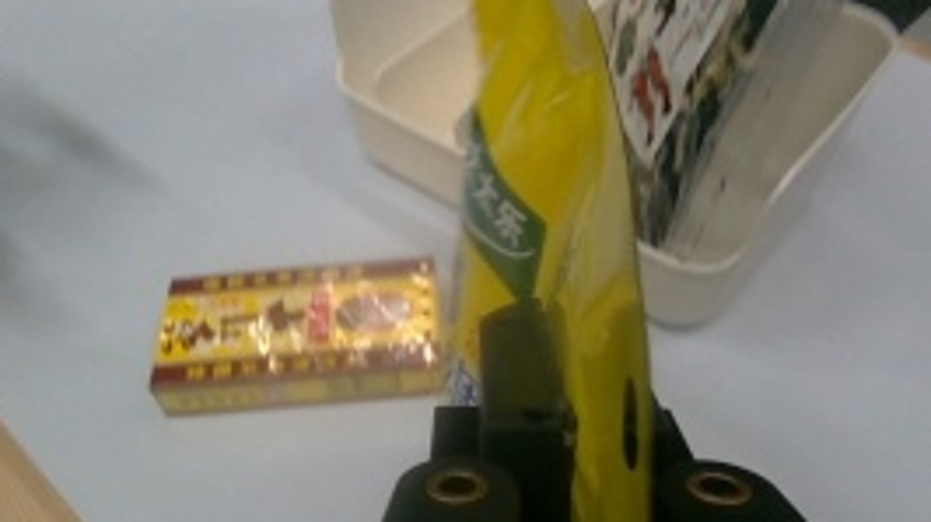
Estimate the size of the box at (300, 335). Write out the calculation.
True span ≈ 11.9 cm
Edge pixels: (155, 346), (435, 325)
Span in the image = √((435 − 155)² + (346 − 325)²) = 281 px
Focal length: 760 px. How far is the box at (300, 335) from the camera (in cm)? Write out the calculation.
Depth = focal length × true span / span in the image = 760 × 11.9 / 281 = 32.2 cm
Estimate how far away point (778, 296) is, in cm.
35.0
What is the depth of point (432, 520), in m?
0.07
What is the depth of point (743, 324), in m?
0.34
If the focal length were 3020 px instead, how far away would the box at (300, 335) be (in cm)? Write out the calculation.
Depth = focal length × true span / span in the image = 3020 × 11.9 / 281 = 127.9 cm
